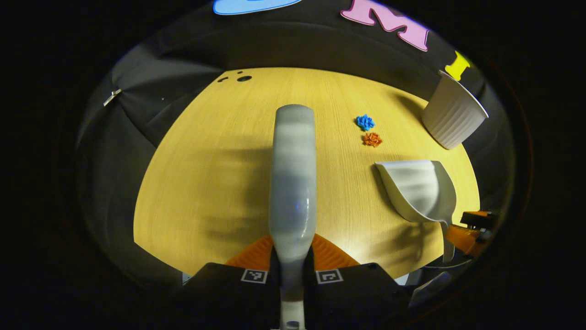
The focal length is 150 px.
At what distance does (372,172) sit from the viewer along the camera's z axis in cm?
23.8

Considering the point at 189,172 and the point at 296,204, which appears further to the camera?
the point at 189,172

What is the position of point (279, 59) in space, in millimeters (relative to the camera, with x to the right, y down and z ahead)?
(-52, -482, 421)

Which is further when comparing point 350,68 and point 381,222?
point 350,68

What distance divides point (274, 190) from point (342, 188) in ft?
0.49

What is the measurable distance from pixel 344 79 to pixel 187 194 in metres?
0.62

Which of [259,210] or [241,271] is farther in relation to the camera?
[259,210]

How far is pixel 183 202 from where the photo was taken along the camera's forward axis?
0.650 feet

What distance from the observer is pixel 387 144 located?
0.903ft

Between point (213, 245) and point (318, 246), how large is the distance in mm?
164

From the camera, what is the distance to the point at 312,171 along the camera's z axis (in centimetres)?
11.4

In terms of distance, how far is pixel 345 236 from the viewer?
0.18 meters

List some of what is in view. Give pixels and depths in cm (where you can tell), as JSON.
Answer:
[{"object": "small grey broom", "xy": [293, 174], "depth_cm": 10.8}, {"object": "wooden desktop", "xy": [206, 165], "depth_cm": 23.7}, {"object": "dustpan", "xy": [419, 190]}]

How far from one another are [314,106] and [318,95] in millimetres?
66

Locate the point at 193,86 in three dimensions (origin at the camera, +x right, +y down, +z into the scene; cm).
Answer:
(-45.4, -42.4, 45.9)

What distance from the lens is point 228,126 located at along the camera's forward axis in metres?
0.29

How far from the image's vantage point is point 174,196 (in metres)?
0.20

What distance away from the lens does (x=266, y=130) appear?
0.28 m
